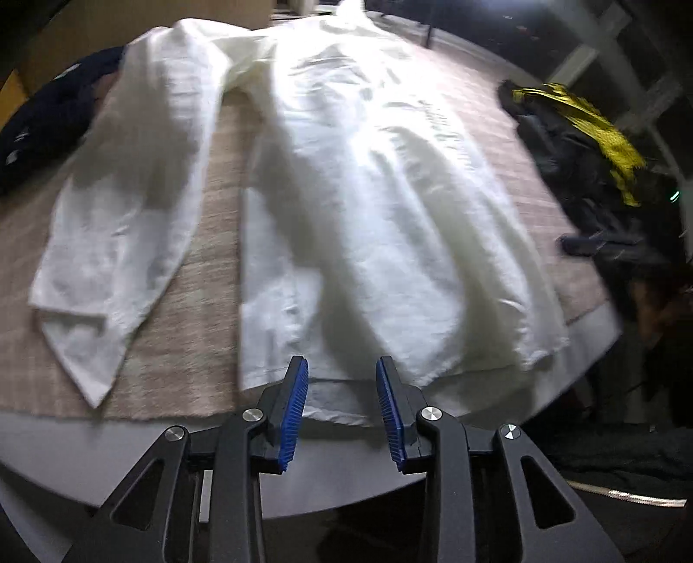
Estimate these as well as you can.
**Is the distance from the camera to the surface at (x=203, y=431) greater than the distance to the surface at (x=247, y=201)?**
No

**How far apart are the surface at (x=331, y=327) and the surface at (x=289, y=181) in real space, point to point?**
9.2 centimetres

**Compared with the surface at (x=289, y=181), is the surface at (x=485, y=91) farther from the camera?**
Yes

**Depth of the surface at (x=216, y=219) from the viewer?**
14.8 centimetres

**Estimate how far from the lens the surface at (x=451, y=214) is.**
16.1 centimetres

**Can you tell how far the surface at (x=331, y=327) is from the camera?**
13.7 centimetres

